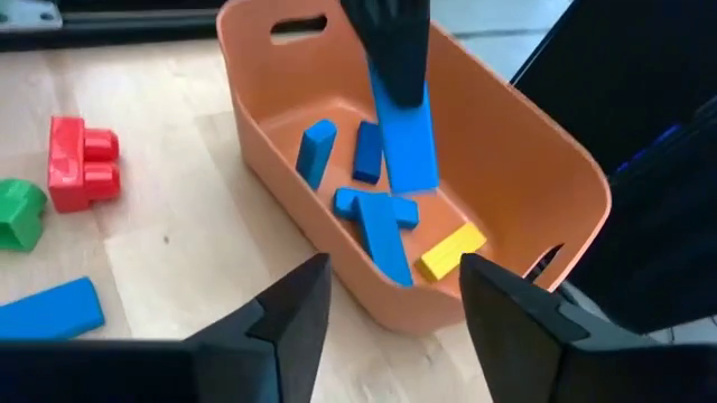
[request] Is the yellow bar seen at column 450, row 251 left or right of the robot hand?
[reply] right
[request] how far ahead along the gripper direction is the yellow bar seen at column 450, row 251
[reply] about 7.3 inches
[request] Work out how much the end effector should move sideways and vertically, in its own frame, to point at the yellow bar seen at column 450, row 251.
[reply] 2.6 inches right, 3.7 inches down
